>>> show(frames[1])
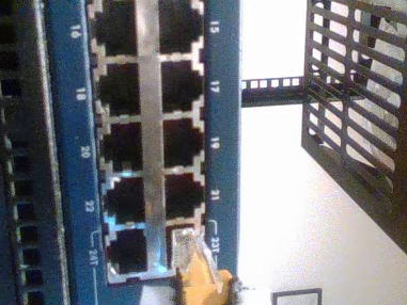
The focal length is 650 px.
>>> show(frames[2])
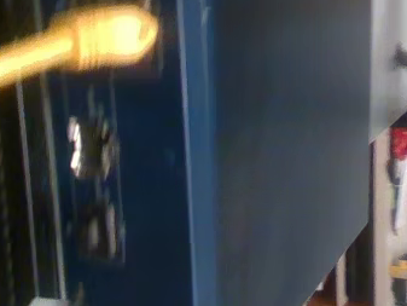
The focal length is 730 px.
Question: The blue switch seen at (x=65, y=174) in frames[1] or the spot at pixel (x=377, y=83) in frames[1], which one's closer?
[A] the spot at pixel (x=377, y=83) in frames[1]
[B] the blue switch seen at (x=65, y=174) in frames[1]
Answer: B

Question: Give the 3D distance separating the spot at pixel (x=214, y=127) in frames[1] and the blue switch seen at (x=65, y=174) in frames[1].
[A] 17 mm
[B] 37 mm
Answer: B

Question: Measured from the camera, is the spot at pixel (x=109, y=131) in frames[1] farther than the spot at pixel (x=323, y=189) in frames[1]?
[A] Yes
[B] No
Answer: B

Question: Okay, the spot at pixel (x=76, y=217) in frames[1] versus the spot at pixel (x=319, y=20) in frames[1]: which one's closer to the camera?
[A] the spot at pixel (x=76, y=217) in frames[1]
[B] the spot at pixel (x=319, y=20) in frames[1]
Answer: A

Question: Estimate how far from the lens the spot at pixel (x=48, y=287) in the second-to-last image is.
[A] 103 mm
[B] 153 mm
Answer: B

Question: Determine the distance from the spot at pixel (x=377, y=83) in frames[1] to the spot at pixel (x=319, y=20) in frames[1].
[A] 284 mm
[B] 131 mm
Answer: B

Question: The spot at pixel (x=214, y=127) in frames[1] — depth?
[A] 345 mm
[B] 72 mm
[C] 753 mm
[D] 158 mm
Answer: D

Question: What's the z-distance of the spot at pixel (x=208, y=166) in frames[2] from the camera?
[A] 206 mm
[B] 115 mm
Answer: A

